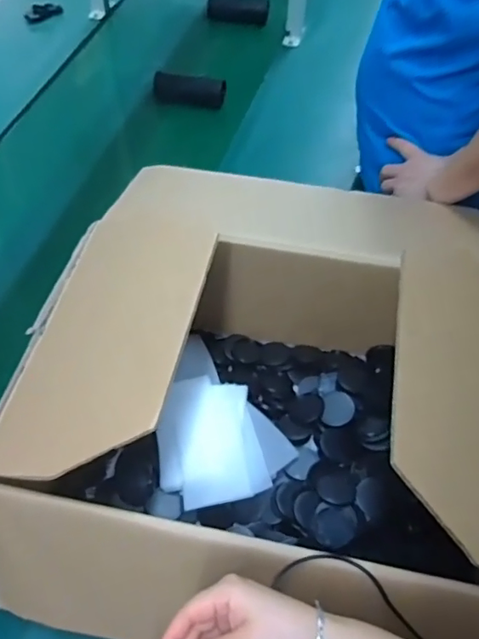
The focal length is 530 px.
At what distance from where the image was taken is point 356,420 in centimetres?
73.8

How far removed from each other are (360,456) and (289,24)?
121.2 cm

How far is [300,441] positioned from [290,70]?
37.97 inches

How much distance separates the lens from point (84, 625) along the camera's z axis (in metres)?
0.55

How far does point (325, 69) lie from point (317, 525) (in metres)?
1.05

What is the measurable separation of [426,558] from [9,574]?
48.9 centimetres

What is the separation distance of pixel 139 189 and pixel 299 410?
376mm

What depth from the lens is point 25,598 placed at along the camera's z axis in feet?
1.79

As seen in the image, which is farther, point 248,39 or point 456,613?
point 248,39

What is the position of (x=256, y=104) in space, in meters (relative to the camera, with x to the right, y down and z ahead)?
(0.034, -0.477, 1.320)

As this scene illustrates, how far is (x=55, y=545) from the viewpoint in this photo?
51.1 centimetres

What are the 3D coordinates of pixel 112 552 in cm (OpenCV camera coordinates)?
(-13.0, 23.9, 50.6)

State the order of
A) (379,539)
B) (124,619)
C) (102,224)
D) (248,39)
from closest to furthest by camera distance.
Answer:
(124,619)
(379,539)
(102,224)
(248,39)

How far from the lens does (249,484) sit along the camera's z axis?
0.65m

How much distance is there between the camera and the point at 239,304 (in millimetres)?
1020

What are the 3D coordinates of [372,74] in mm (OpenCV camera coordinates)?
(207, -376, 933)

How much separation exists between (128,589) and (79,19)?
157.8 cm

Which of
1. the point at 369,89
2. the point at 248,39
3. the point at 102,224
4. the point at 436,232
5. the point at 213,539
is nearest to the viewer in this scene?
the point at 213,539

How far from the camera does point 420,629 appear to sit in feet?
1.61

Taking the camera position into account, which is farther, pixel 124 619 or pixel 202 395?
pixel 202 395

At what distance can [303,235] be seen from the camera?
816mm

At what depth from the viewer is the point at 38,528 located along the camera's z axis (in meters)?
0.50

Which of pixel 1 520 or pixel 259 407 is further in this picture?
pixel 259 407
